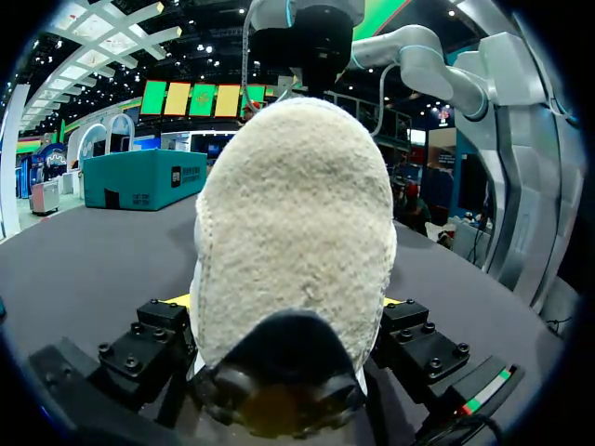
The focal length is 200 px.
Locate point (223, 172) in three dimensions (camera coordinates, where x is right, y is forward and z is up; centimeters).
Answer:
(-2.1, 5.7, 1.5)

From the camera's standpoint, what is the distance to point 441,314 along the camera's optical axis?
0.428ft

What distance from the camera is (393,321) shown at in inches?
2.45

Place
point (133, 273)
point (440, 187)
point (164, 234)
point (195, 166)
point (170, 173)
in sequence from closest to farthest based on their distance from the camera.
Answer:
1. point (133, 273)
2. point (164, 234)
3. point (170, 173)
4. point (195, 166)
5. point (440, 187)

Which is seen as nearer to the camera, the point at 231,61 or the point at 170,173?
the point at 170,173

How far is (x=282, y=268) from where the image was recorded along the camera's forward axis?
5.2cm

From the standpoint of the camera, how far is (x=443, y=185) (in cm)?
273.1

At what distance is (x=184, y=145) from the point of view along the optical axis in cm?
413.4

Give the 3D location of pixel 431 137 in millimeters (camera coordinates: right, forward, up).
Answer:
(2829, 2960, 1710)

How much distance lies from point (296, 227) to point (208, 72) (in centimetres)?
597.6

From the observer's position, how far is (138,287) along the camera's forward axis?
0.132 metres

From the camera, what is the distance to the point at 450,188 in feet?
8.382

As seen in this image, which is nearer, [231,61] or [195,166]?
[195,166]

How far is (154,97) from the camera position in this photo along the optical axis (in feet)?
11.898

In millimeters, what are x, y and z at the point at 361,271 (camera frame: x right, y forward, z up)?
(20, 54, -14)

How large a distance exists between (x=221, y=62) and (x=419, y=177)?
566.1 cm

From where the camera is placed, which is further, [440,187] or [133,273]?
[440,187]

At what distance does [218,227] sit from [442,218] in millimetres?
3231

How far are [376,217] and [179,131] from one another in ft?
18.120

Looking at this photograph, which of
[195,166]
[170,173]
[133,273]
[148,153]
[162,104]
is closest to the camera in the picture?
[133,273]

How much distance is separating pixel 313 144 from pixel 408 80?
1.613 ft

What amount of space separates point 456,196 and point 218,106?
17.385 feet

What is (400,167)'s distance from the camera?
2.456 m
